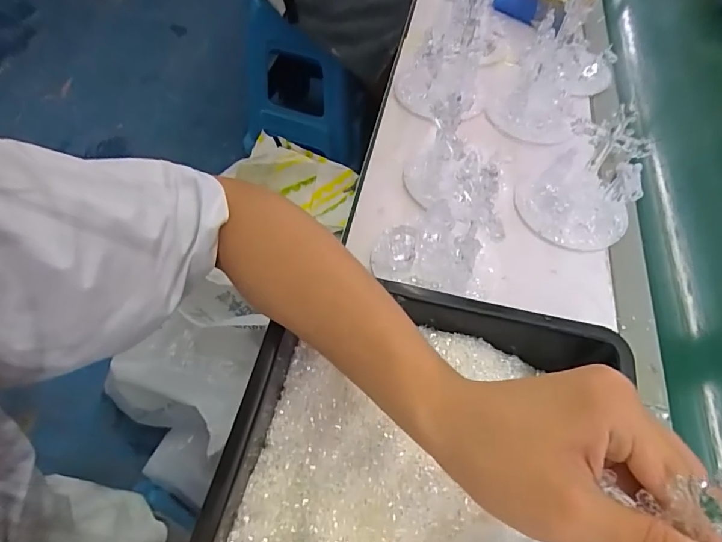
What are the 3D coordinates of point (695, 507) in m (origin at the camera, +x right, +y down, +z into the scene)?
(0.130, 0.092, 0.176)

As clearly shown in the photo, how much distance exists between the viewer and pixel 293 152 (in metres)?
1.031

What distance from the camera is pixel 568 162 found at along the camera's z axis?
21.02 inches

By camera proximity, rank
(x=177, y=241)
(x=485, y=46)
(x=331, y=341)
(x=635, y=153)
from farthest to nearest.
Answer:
(x=485, y=46) > (x=635, y=153) > (x=177, y=241) > (x=331, y=341)

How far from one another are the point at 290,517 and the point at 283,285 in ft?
0.505

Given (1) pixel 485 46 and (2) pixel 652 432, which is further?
(1) pixel 485 46

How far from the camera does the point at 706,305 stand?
1.257 meters

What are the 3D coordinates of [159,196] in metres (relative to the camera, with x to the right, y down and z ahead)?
(-0.132, -0.048, 0.296)

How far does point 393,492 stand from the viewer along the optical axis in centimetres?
31.5

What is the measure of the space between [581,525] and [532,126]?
1.770 feet

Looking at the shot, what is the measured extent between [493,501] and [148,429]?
1.081 metres

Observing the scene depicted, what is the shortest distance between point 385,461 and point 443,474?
41mm

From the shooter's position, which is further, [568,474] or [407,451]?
[407,451]

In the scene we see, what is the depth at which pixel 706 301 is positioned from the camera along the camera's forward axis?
1257 millimetres

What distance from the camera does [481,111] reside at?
2.114 feet

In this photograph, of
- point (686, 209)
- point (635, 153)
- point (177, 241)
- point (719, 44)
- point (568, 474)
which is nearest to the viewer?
point (568, 474)

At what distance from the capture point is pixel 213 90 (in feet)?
5.225

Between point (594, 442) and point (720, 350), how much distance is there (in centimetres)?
141.1

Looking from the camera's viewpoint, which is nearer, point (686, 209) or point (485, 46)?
point (485, 46)

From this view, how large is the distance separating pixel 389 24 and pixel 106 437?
1178 mm

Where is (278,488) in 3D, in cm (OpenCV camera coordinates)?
(-5.8, 15.2, 31.7)

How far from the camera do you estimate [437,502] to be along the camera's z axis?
12.27 inches

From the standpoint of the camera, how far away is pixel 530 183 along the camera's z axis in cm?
57.3
